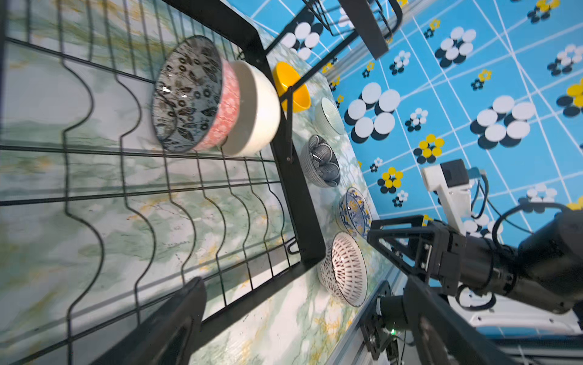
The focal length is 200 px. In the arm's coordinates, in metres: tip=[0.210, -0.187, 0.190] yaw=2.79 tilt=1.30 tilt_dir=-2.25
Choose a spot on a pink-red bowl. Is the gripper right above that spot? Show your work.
Pink-red bowl: at (225, 107)
Where the gripper would land: (154, 318)
Offset right in the picture ≈ -0.039 m (as if seen from straight overhead; perspective puts the point's pixel right of the landing spot)
Offset up in the picture ≈ 0.151 m
Picture right, in the arm's axes = (cos(yaw), sin(yaw)) = (cos(2.79), sin(2.79)) = (-0.939, 0.344)
Picture up, in the arm's axes = (-sin(yaw), cos(yaw)) = (-0.344, -0.939)
Move = offset right × picture right + offset up × picture up = -0.039 × (-0.939, 0.344) + 0.151 × (-0.344, -0.939) = (-0.015, -0.155) m
Goal = tip + move = (0.210, -0.187) + (-0.015, -0.155) = (0.195, -0.342) m
Distance to move = √((-0.015)² + (-0.155)²) = 0.156 m
Lined up (within 0.02 m)? 0.156 ≥ 0.02, so no
